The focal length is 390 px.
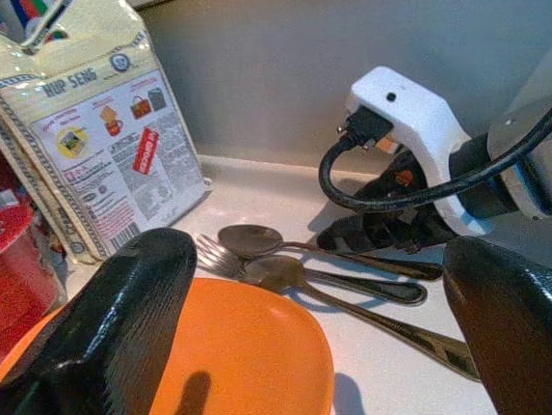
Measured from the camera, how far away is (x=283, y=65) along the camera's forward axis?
0.32 meters

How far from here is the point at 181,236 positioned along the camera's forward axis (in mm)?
93

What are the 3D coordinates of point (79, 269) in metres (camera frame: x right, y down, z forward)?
(-0.188, 0.059, 0.375)

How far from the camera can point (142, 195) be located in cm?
36.9

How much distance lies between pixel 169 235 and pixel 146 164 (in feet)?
0.98

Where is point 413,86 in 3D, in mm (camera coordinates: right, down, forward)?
(72, -63, 202)

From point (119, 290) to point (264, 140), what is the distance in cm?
33.0

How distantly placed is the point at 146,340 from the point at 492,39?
242 millimetres

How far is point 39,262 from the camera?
1.001 feet

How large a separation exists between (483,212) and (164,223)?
0.965 feet

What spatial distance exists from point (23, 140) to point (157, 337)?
11.55 inches

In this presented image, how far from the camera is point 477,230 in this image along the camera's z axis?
0.20 meters

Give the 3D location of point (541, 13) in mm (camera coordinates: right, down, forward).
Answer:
(139, -102, 202)

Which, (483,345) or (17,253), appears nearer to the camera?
(483,345)

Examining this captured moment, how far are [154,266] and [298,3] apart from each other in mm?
262

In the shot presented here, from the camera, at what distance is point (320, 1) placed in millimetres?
271

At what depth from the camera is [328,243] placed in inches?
11.47

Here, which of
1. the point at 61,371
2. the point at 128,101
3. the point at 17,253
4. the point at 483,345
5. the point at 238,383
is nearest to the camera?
the point at 61,371

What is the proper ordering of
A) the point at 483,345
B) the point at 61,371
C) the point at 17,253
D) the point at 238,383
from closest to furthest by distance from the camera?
the point at 61,371
the point at 483,345
the point at 238,383
the point at 17,253

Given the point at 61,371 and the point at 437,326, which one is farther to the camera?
the point at 437,326

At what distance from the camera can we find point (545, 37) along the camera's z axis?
20.7 cm

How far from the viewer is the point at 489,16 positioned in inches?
8.52

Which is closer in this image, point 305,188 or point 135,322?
point 135,322
